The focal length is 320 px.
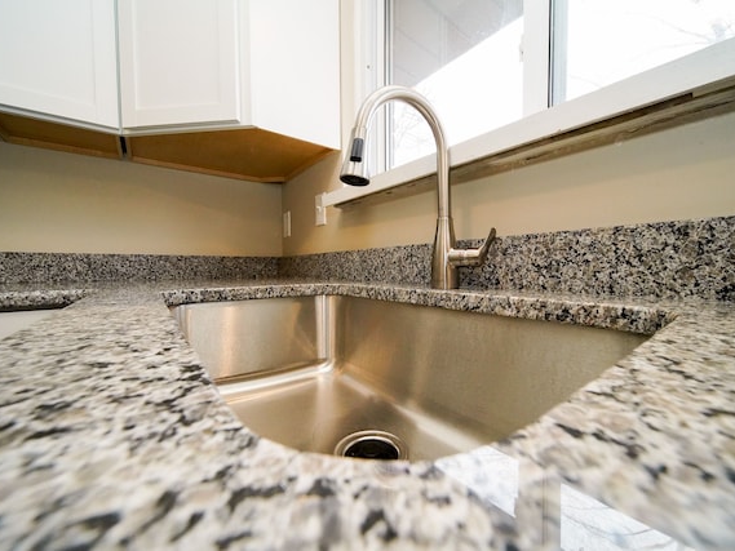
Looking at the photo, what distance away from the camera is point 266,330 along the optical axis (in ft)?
2.61

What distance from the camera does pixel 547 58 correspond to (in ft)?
2.23

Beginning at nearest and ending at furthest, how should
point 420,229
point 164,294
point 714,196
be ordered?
point 714,196
point 164,294
point 420,229

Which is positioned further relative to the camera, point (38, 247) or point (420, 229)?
point (38, 247)

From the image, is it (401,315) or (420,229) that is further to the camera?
(420,229)

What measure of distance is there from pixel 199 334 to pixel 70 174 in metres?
1.06

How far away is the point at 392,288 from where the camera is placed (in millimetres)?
699

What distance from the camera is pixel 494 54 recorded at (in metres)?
0.81

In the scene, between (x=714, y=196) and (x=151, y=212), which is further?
(x=151, y=212)

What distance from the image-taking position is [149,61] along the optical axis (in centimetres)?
104

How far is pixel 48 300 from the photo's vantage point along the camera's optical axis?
0.77 meters

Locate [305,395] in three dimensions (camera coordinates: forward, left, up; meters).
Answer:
(0.73, 0.14, -0.27)

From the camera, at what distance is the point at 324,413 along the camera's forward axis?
0.65 metres

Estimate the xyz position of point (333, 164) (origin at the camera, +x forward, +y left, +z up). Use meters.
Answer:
(1.29, 0.13, 0.44)

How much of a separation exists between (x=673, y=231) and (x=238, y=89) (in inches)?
45.2

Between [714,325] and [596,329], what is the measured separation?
0.42ft

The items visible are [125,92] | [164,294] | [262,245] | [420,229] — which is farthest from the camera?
[262,245]

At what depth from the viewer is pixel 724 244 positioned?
408 millimetres

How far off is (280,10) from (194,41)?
31cm

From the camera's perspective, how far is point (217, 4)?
3.32ft

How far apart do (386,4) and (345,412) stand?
4.47 ft

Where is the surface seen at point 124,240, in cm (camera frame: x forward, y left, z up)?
(134, 99, 14)

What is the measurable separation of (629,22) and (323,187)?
39.7 inches
